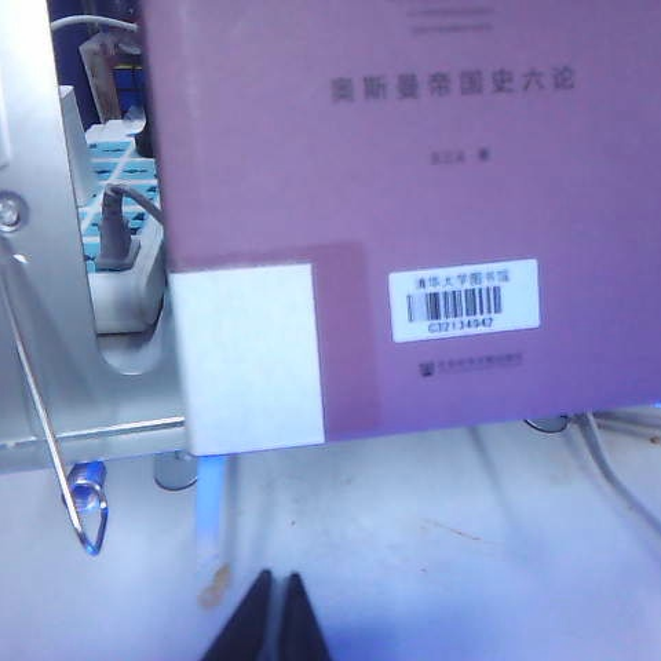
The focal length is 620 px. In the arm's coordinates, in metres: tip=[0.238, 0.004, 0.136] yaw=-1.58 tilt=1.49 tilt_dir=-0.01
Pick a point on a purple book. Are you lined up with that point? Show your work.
Purple book: pixel (439, 193)
Where the gripper would land if lowered vertically: below the image
Gap right in the image ≈ 0.034 m
Gap up in the image ≈ 0.091 m
Image right, in the arm's axes = (cos(yaw), sin(yaw)) = (cos(-1.58), sin(-1.58)) = (-0.009, -1.000)
Image up, in the arm's axes = (-sin(yaw), cos(yaw)) = (1.000, -0.009)
Move = gap right × image right + gap up × image up = 0.034 × (-0.009, -1.000) + 0.091 × (1.000, -0.009) = (0.091, -0.035) m
Target = tip + move = (0.238, 0.004) + (0.091, -0.035) = (0.329, -0.031) m
Distance to move = √(0.091² + (-0.035)²) = 0.097 m
Lined up (within 0.02 m)? 0.097 ≥ 0.02, so no
